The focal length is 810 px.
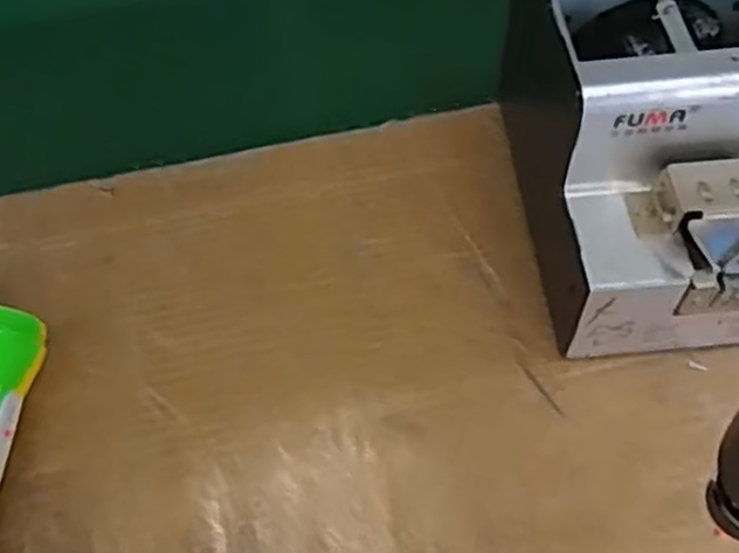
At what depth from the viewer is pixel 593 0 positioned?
402mm

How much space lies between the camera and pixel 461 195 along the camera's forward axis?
488 millimetres

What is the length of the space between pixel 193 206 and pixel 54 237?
8.6 cm

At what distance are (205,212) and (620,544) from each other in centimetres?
28.3

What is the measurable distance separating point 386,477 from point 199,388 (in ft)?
0.356

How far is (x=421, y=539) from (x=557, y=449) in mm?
80

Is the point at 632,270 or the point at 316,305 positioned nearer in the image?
the point at 632,270

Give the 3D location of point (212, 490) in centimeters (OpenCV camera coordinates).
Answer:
(-7.7, 10.1, 41.1)

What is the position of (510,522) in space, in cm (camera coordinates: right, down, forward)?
(6.5, 11.2, 40.3)

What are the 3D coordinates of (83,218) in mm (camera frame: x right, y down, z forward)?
(-176, -38, 491)

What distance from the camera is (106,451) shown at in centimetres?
42.2

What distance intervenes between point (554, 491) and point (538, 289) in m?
0.108

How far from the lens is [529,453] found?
41.7cm

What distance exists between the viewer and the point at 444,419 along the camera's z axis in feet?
1.386

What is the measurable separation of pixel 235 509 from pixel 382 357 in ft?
0.343

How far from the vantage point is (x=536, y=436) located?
16.53 inches

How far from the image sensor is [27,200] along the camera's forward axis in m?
0.501

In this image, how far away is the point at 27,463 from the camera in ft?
1.376

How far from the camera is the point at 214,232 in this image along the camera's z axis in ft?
1.575
